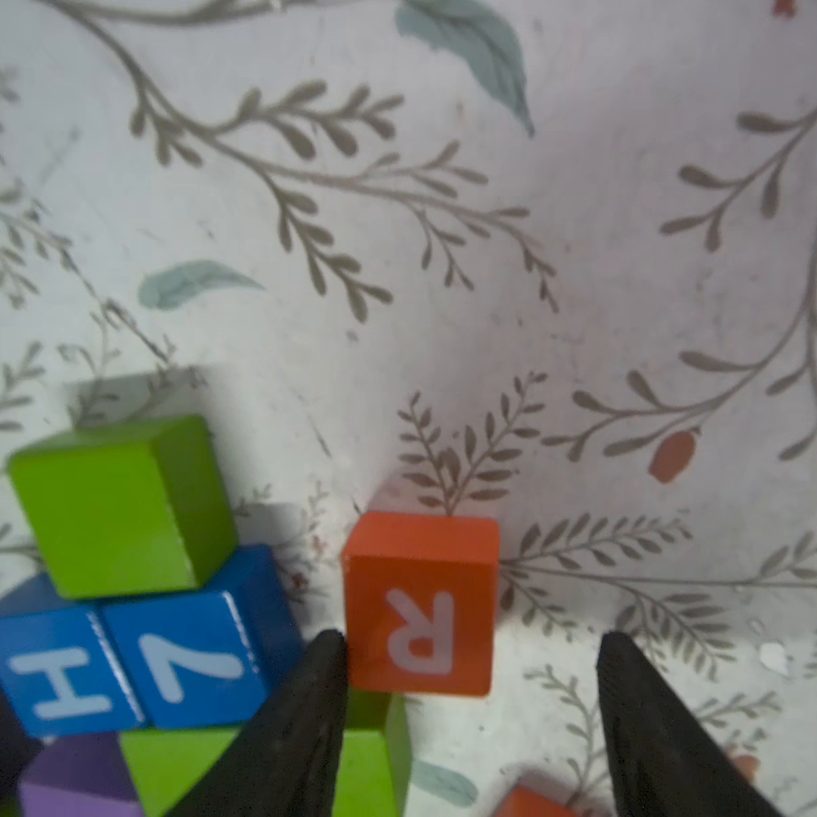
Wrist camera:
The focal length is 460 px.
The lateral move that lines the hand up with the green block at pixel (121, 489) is 7 centimeters to the left.
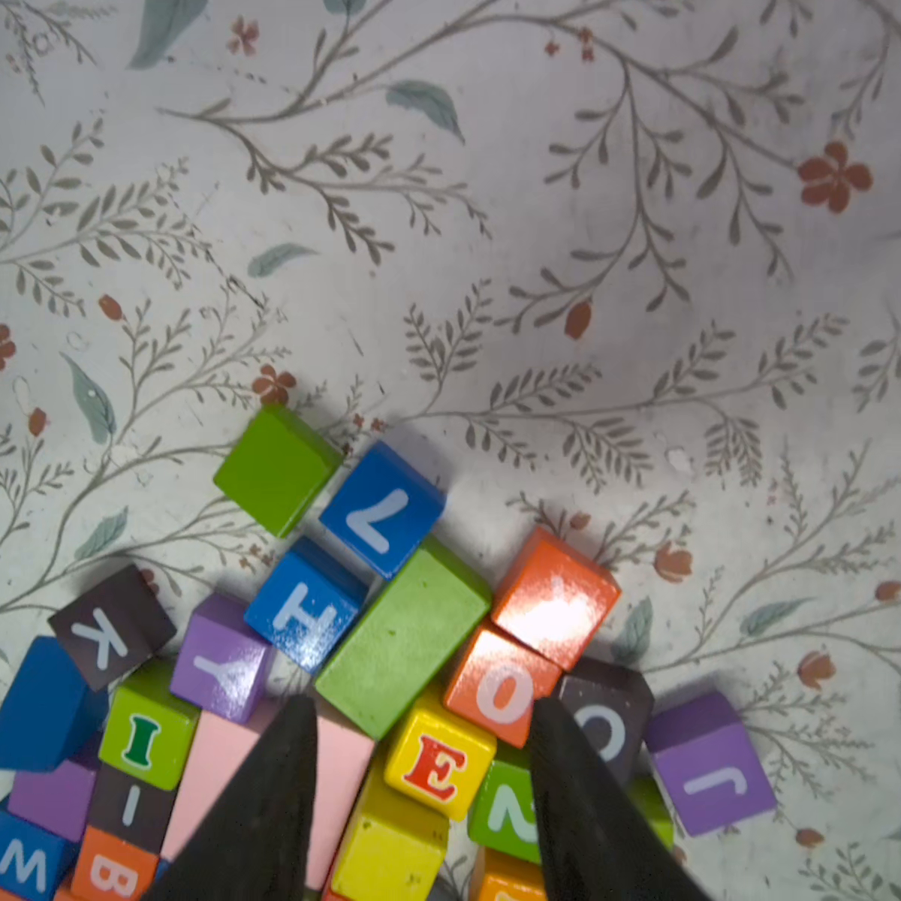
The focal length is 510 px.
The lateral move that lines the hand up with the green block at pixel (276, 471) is 5 centimeters to the left.
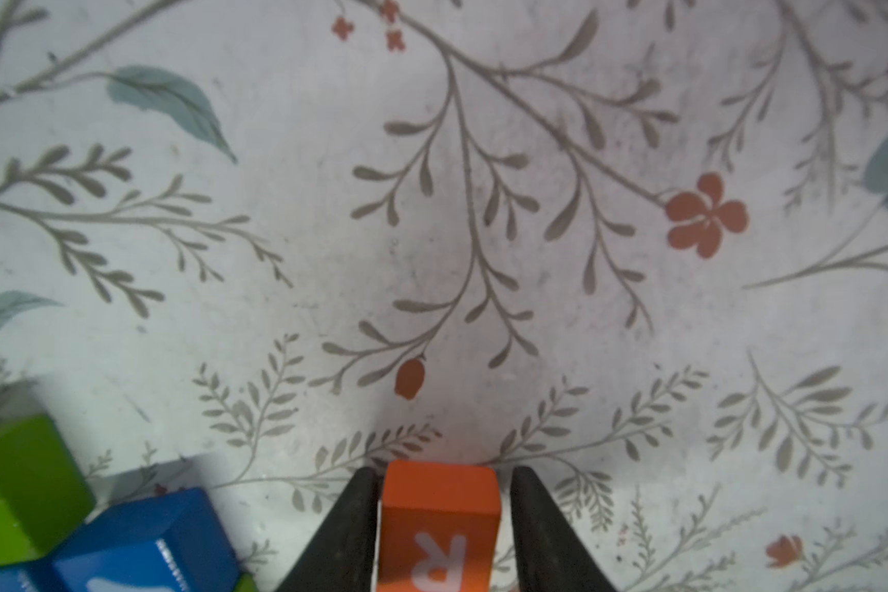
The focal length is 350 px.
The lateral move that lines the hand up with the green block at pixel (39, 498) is 10 centimeters to the left.
